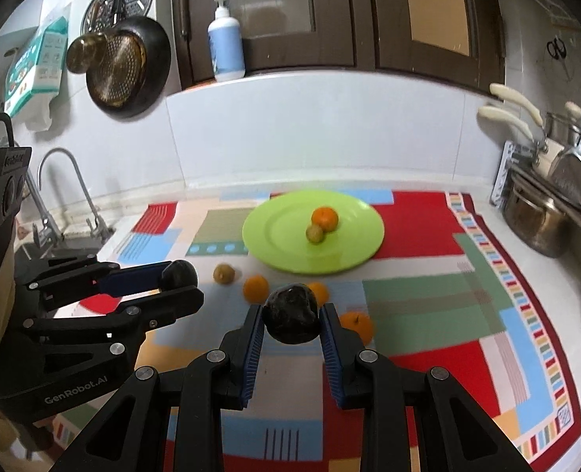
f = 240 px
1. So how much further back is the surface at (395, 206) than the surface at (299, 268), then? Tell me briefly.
Something like 12.7cm.
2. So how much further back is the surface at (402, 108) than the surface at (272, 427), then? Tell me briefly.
Something like 20.7cm.
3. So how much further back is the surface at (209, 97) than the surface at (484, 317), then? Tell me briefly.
Something like 15.8cm.
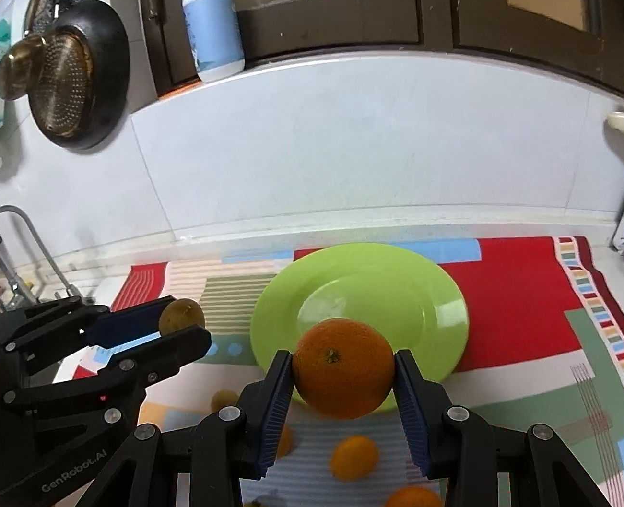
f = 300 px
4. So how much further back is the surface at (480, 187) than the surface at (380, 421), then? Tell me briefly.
Something like 11.3cm.
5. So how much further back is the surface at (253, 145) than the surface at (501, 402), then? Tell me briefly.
Something like 13.3cm.
